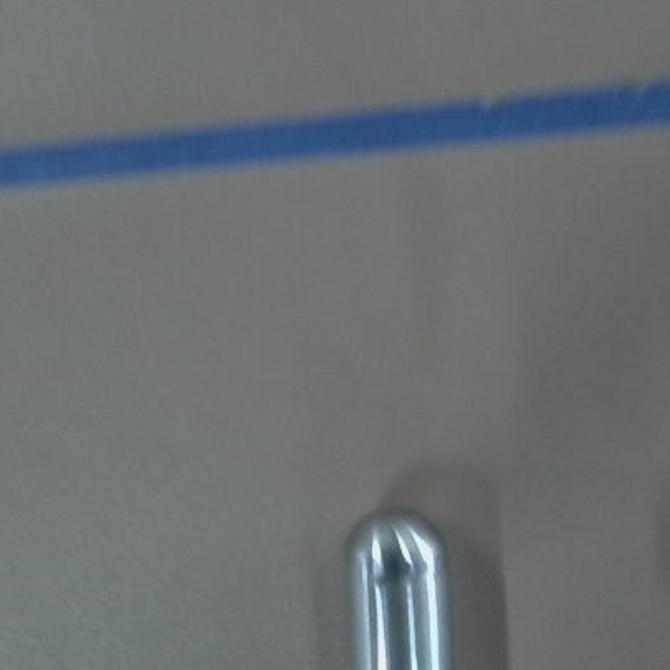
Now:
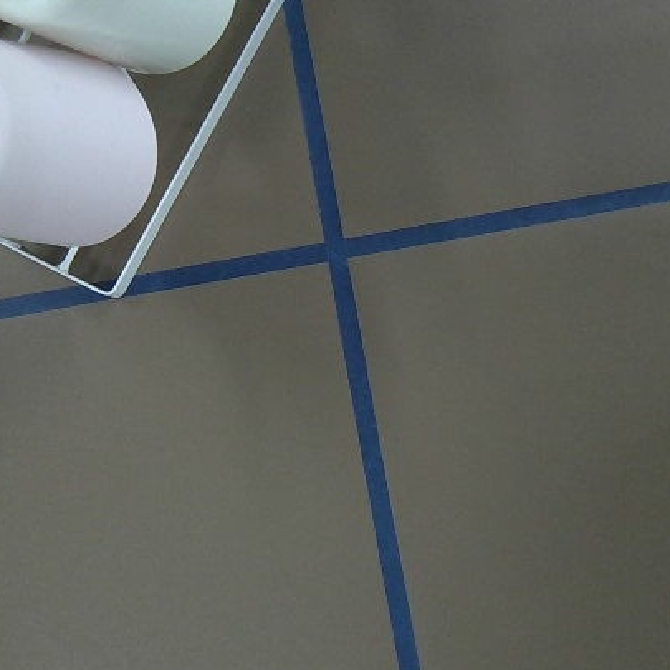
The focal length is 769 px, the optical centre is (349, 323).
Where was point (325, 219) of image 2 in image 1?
out of view
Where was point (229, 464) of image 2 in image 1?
out of view
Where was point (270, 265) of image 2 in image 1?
out of view
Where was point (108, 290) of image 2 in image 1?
out of view
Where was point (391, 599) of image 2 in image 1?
out of view
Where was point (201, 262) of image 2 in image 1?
out of view
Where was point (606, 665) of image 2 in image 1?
out of view
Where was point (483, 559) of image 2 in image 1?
out of view
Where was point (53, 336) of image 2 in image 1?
out of view
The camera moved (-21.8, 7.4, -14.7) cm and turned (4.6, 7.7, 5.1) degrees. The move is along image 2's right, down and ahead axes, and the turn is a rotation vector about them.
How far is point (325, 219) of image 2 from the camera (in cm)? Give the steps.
Same point in image 1: out of view, so can't triangulate
Depth: about 38.5 cm
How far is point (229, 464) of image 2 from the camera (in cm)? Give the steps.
Same point in image 1: out of view, so can't triangulate
Depth: about 37.7 cm
